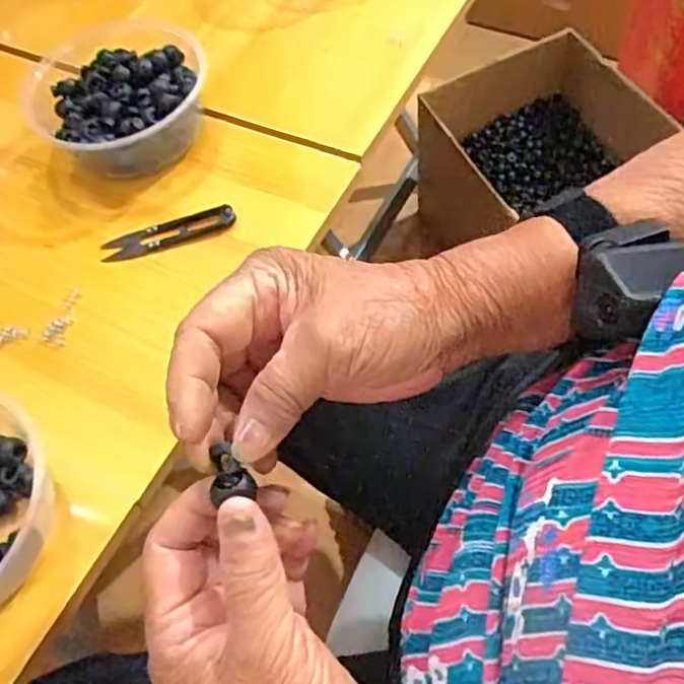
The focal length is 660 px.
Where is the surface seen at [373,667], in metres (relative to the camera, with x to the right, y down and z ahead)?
(0.020, 0.203, 0.409)

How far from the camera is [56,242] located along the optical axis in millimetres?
501

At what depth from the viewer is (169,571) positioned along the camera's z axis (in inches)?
9.96

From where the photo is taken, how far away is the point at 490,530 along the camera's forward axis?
27.0 centimetres

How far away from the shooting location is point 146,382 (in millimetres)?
438

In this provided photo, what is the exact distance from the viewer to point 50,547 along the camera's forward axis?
15.15 inches

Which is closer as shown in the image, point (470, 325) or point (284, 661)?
point (284, 661)

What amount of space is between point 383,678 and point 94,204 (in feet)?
1.312

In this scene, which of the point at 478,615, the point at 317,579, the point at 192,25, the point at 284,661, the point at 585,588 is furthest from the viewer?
the point at 317,579

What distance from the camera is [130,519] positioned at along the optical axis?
39.8 centimetres

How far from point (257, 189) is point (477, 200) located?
49.6cm

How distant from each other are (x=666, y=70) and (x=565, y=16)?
490 millimetres

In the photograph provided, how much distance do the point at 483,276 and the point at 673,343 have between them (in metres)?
0.078

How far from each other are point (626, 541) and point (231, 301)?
0.520ft

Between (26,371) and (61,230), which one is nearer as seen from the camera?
(26,371)

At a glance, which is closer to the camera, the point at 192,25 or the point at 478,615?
the point at 478,615

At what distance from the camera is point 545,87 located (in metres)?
0.955

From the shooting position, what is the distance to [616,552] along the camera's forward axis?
19.7 cm

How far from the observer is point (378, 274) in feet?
0.866

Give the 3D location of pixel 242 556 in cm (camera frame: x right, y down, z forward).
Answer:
(-3.6, 7.8, 24.0)

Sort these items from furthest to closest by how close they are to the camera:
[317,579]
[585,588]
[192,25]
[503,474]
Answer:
[317,579], [192,25], [503,474], [585,588]

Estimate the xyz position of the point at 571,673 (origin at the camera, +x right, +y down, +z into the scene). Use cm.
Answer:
(6.7, 9.6, 19.0)

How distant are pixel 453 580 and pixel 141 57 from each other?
0.465 meters
